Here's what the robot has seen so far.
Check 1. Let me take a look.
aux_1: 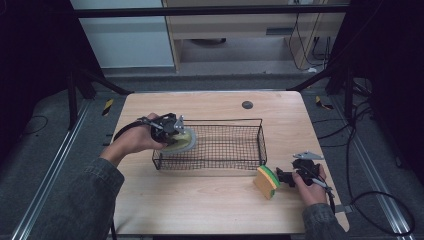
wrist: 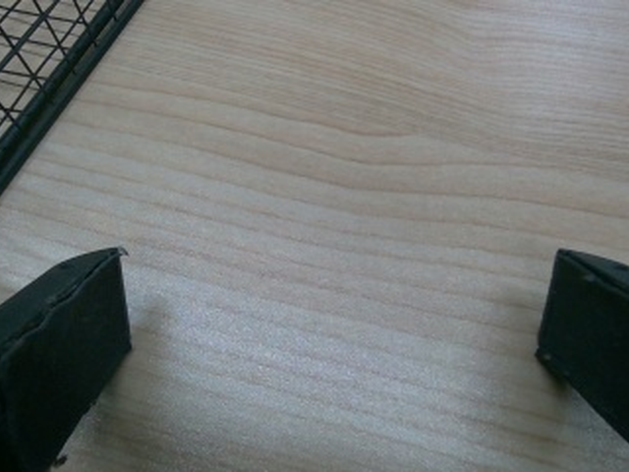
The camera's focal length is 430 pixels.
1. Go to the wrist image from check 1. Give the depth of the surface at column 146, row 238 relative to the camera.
~10.6 centimeters
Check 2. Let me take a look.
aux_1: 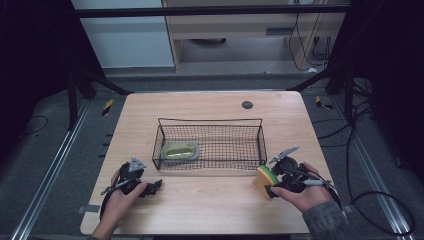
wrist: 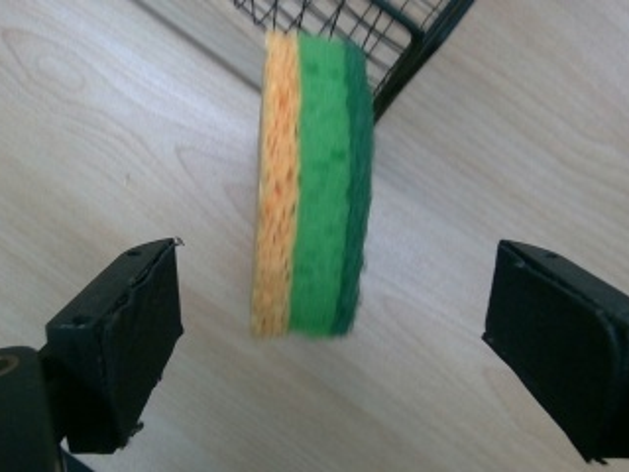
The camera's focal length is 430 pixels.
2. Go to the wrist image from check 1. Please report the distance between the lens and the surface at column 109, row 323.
~7.4 centimeters
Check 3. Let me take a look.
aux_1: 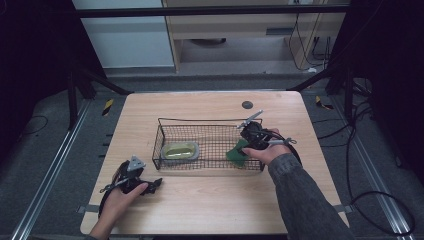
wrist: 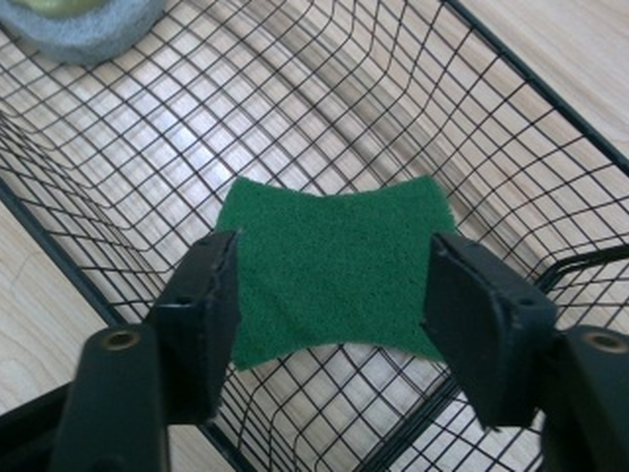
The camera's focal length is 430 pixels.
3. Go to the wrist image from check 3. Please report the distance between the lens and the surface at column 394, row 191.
~19.2 centimeters
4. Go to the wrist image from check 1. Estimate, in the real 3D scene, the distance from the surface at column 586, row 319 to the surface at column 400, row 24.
~11.2 centimeters
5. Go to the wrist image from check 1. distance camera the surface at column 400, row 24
~14.5 centimeters
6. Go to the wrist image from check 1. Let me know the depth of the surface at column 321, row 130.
~12.3 centimeters
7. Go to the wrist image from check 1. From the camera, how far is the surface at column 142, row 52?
~13.5 centimeters
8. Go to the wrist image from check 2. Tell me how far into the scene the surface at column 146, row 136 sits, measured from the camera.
~19.5 centimeters
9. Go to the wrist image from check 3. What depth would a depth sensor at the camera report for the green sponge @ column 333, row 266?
~18.6 centimeters
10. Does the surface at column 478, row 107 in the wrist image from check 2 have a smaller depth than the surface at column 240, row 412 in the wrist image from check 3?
No
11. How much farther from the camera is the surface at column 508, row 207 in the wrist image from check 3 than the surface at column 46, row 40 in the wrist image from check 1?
7.4 centimeters
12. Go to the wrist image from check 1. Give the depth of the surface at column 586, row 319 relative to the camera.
~7.5 centimeters
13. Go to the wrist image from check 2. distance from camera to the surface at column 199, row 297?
~19.2 centimeters
